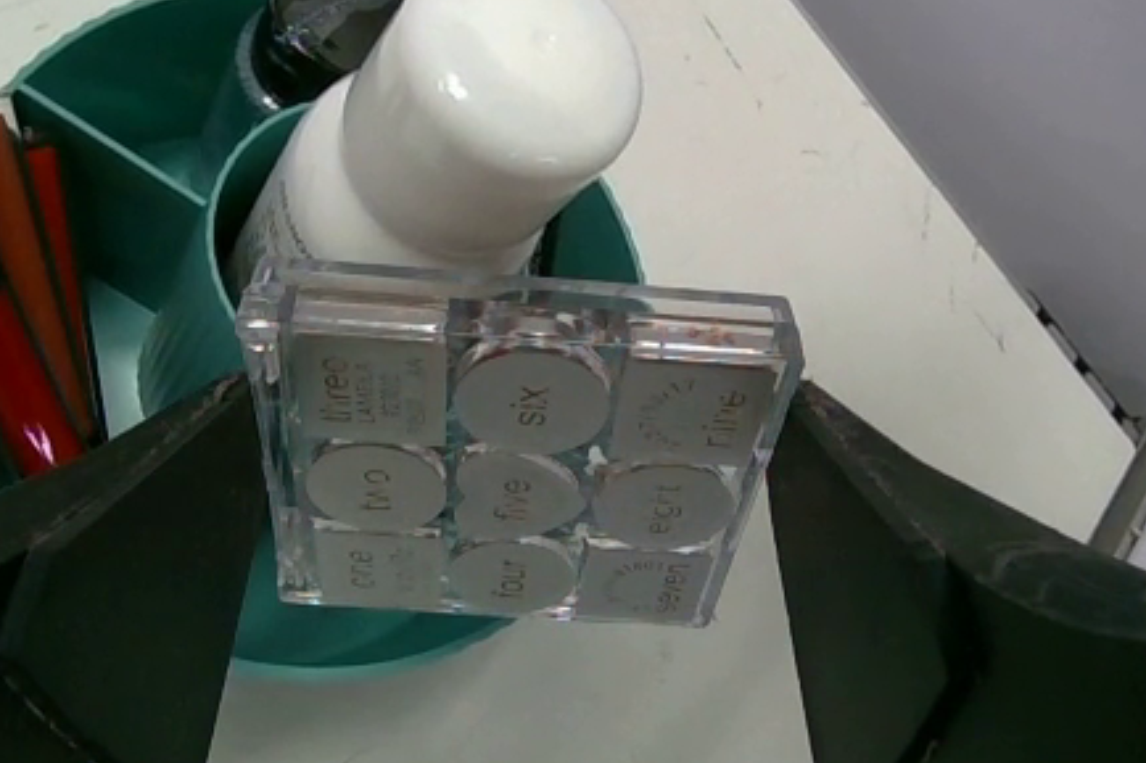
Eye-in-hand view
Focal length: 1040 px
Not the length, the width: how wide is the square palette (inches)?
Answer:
2.7
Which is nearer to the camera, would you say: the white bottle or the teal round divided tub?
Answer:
white bottle
